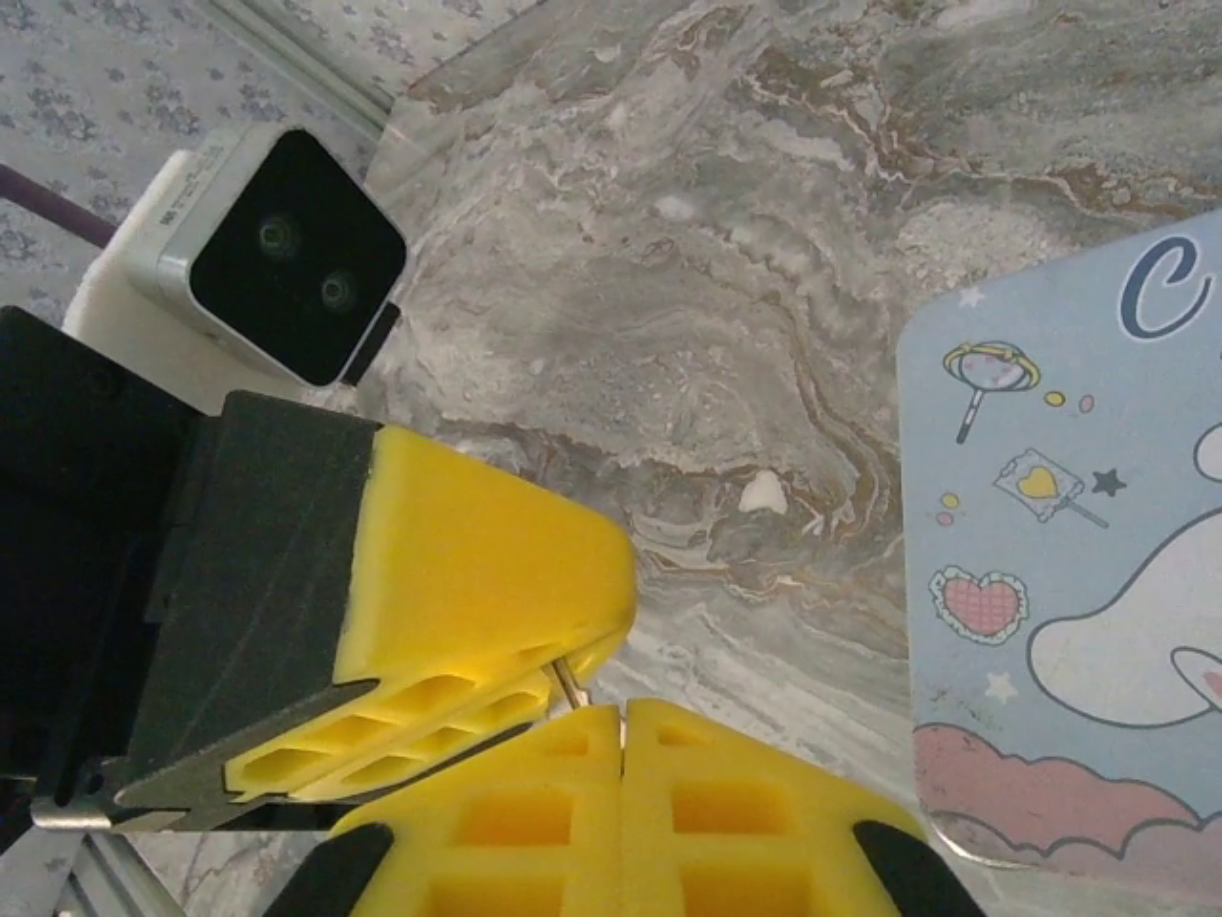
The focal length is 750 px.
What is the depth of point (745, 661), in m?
0.273
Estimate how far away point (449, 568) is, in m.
0.095
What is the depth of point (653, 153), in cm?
42.3
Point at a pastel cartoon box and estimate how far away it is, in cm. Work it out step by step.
Pixel: (1062, 381)
Opposite edges: (1059, 262), (1059, 870)
Apparent size = 870 - 262 = 608 px
True size ≈ 12.6 cm
Distance from the camera = focal length * true size / apparent size = 750 * 12.6 / 608 = 15.5 cm
